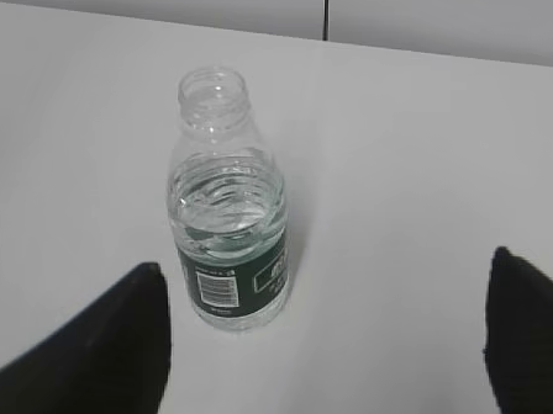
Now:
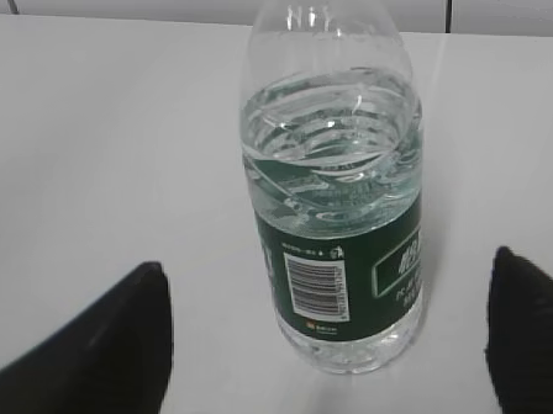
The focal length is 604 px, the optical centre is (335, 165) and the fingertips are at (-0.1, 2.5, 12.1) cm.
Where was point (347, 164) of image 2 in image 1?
[238, 229]
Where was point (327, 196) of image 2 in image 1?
[225, 245]
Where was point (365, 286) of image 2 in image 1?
[249, 287]
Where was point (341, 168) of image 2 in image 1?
[234, 231]
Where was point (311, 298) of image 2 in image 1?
[214, 295]
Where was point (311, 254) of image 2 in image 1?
[214, 273]
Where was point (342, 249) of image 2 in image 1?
[234, 271]
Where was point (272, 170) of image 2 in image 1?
[190, 231]
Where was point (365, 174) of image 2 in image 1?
[250, 231]
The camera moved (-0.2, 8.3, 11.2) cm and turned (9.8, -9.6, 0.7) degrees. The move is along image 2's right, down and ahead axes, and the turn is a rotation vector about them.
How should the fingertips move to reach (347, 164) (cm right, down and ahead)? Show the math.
Same point in image 1: (238, 229)
Lens distortion: small
Corrected for the turn = (238, 229) rotated by (-9.8, 9.6, -0.7) degrees = (340, 336)
Shift in y = 336 - 164 = 172 px
Pixels from centre = 336 - 165 = 171 px
Depth = (focal length · move down - pixels from centre · move ahead) / shift = (604 · 8.3 - 171 · 11.2) / 172 = (5013.2 - 1915.2) / 172 = 3098 / 172 = 18.0 cm
Right of the camera = (x - centre x) · depth / focal length = (347 - 335) · 18.0 / 604 = 0.4 cm
Down from the camera = (y - centre y) · depth / focal length = (164 - 165) · 18.0 / 604 = 0.0 cm
From the fingertips = (right, down, depth) - fingertips = (0.4, 0.0, 18.0) - (-0.1, 2.5, 12.1) = (0.5, -2.5, 5.9) cm
Between the fingers? no
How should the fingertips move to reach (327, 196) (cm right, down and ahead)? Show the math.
Same point in image 1: (225, 245)
Lens distortion: small
Corrected for the turn = (225, 245) rotated by (-9.8, 9.6, -0.7) degrees = (327, 352)
Shift in y = 352 - 196 = 156 px
Pixels from centre = 352 - 165 = 187 px
Depth = (focal length · move down - pixels from centre · move ahead) / shift = (604 · 8.3 - 187 · 11.2) / 156 = (5013.2 - 2094.4) / 156 = 2918.8 / 156 = 18.7 cm
Right of the camera = (x - centre x) · depth / focal length = (327 - 335) · 18.7 / 604 = -0.2 cm
Down from the camera = (y - centre y) · depth / focal length = (196 - 165) · 18.7 / 604 = 1.0 cm
From the fingertips = (right, down, depth) - fingertips = (-0.2, 1.0, 18.7) - (-0.1, 2.5, 12.1) = (-0.1, -1.5, 6.6) cm
Between the fingers? no
